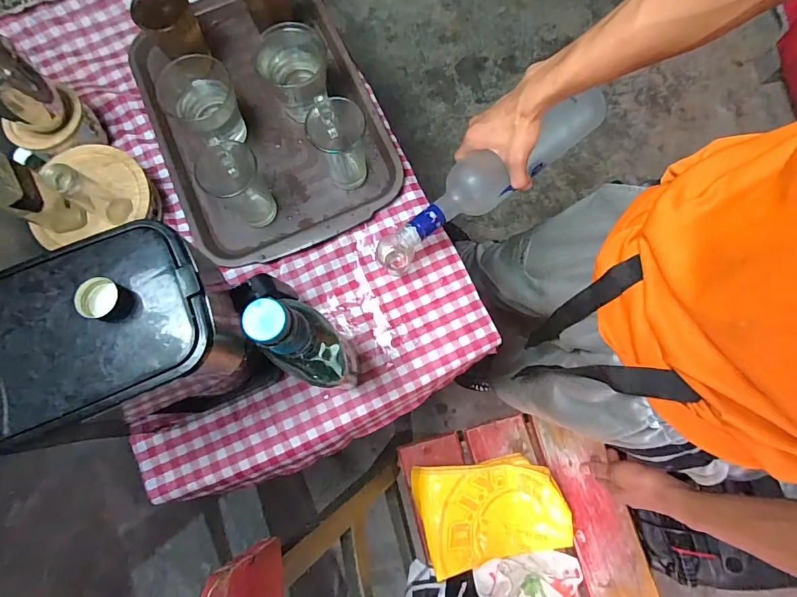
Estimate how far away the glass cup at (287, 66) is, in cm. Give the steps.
Opposite edges: (297, 22), (297, 122)
Physical size ≈ 13.9 cm
Apparent size = 122 - 22 = 100 px
Focal length ≈ 440 px
Distance from the camera = focal length * physical size / apparent size = 440 * 13.9 / 100 = 61.2 cm
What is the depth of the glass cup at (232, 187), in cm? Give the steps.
Opposite edges: (198, 154), (277, 213)
Physical size ≈ 13.0 cm
Apparent size = sqrt((277 - 198)^2 + (213 - 154)^2) = 99 px
Distance from the camera = focal length * physical size / apparent size = 440 * 13.0 / 99 = 57.8 cm
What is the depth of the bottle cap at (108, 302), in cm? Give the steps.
Opposite edges: (73, 299), (135, 299)
Physical size ≈ 4.6 cm
Apparent size = 135 - 73 = 62 px
Distance from the camera = focal length * physical size / apparent size = 440 * 4.6 / 62 = 32.6 cm
